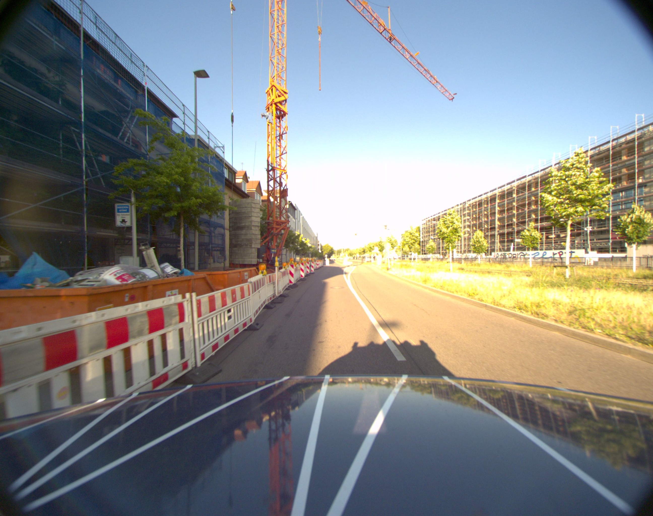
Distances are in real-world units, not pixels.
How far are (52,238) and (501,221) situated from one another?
77466mm

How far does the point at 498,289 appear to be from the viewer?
9.37 meters

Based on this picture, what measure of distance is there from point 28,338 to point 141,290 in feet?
3.84

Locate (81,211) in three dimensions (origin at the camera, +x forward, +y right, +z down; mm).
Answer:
(7548, -8116, -1604)

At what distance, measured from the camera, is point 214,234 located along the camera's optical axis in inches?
619

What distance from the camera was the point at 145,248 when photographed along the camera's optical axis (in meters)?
9.76

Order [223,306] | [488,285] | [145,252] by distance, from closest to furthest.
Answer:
[223,306] < [145,252] < [488,285]

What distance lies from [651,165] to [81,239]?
59403 millimetres

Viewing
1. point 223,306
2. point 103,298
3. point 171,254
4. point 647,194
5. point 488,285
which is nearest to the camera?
point 103,298

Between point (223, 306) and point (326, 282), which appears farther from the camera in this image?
point (326, 282)

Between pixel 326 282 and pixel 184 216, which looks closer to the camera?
pixel 184 216

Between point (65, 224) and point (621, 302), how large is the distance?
1700cm

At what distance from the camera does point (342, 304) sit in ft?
26.9

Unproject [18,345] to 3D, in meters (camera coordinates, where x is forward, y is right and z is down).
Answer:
(2.63, -3.54, 0.97)

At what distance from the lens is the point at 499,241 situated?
63.4 metres

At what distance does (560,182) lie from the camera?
10.8 meters

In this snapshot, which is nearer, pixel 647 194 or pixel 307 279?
pixel 307 279

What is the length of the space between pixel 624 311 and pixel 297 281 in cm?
1358

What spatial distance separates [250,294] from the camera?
5236mm

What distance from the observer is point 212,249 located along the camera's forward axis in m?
15.4

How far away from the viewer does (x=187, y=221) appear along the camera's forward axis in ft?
31.0

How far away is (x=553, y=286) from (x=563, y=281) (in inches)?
31.1

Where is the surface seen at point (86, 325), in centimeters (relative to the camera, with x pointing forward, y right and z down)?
(272, -287, 77)
